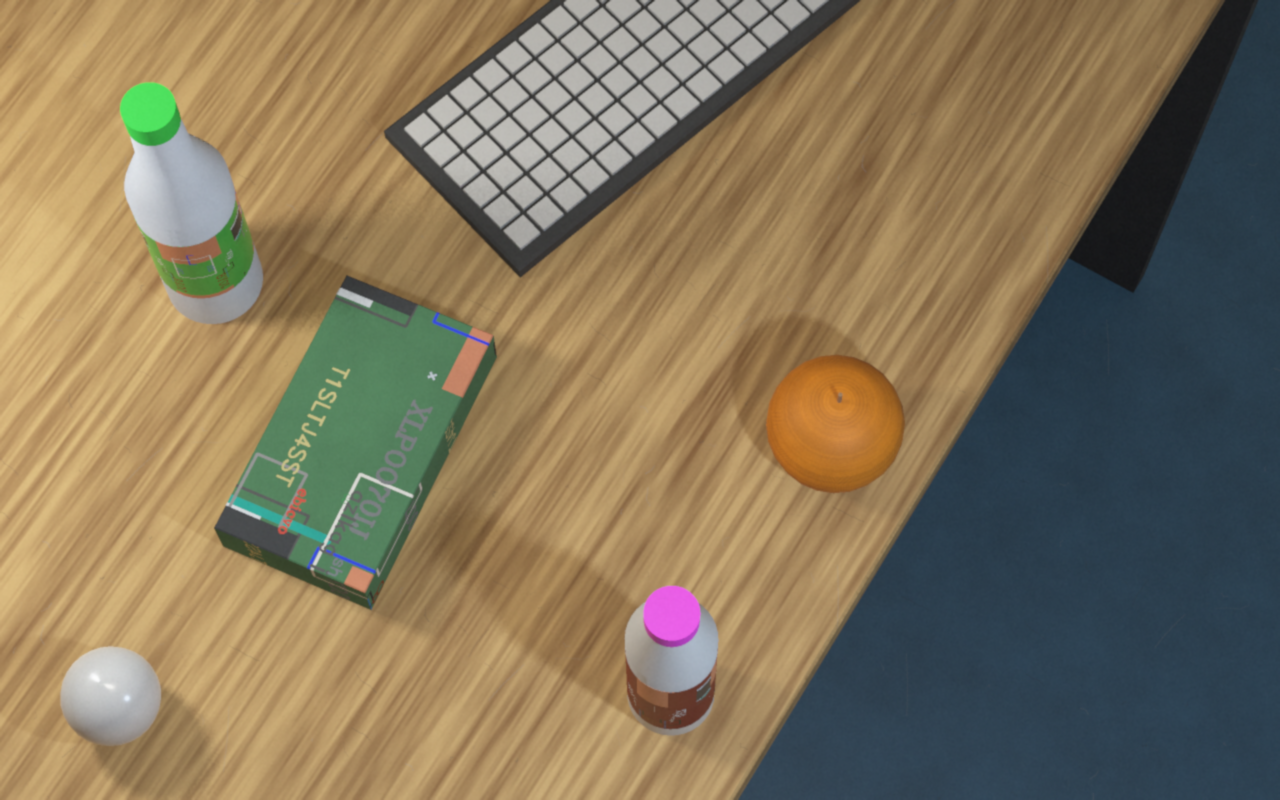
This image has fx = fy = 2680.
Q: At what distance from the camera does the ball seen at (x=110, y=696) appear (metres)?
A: about 1.5 m
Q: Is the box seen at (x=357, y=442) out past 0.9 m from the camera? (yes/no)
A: yes
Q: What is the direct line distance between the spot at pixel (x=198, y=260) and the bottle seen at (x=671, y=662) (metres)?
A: about 0.4 m
